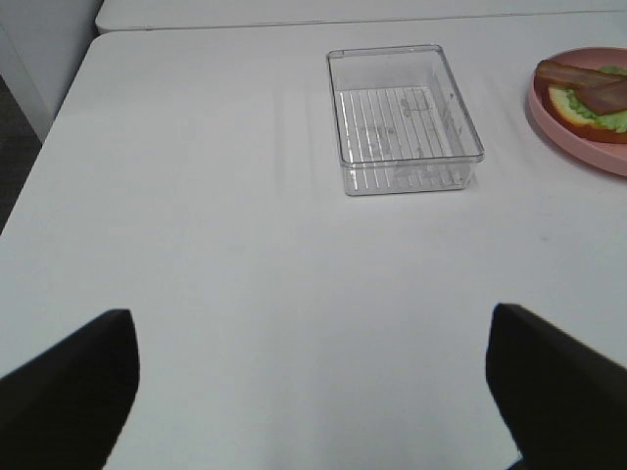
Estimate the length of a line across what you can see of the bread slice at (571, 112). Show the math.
Actual size ≈ 8.3 cm
Opposite edges: (547, 95), (613, 142)
Size in pixels = √((613 - 547)² + (142 - 95)²) = 81 px
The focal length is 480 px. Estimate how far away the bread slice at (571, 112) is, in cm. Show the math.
Depth = focal length · actual size / size in pixels = 480 · 8.3 / 81 = 49.2 cm
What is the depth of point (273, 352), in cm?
37.4
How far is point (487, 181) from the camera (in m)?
0.489
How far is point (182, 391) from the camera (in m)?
0.356
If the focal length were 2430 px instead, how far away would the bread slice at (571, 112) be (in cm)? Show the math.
Depth = focal length · actual size / size in pixels = 2430 · 8.3 / 81 = 249.0 cm
